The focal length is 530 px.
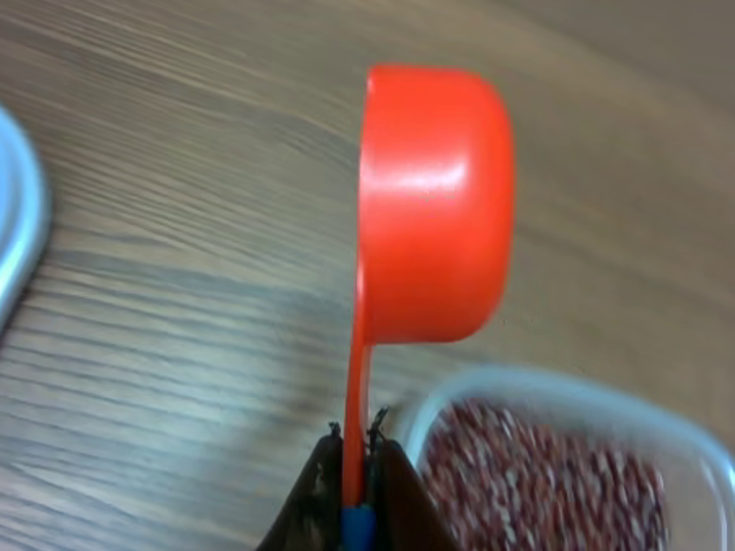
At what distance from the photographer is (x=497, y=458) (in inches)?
9.81

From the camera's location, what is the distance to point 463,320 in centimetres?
10.4

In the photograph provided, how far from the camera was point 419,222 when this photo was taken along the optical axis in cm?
9.4

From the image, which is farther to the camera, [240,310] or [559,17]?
[559,17]

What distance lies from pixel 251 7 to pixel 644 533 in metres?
0.37

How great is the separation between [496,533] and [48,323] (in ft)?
0.77

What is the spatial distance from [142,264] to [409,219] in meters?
0.22

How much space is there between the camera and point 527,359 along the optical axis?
30.2 cm

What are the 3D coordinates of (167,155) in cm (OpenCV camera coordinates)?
(-11.1, -6.7, 29.4)

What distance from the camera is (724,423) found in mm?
317

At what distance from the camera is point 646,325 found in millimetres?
326

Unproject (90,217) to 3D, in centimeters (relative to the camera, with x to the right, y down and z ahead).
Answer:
(-14.4, -3.0, 27.5)

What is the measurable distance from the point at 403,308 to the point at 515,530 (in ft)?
0.64

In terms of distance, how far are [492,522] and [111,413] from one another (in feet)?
0.61

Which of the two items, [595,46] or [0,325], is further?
[595,46]

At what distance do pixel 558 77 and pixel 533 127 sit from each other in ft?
0.17

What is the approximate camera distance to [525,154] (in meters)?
0.35

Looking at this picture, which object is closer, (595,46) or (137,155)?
(137,155)

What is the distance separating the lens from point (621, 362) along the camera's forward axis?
1.031 feet

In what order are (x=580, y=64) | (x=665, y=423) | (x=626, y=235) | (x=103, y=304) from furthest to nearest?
(x=580, y=64) → (x=626, y=235) → (x=103, y=304) → (x=665, y=423)

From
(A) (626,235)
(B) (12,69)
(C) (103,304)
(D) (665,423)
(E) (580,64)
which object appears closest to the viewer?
(D) (665,423)

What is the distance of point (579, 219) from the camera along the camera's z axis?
33.9 centimetres

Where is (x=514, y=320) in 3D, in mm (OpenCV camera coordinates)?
(86, 26, 308)
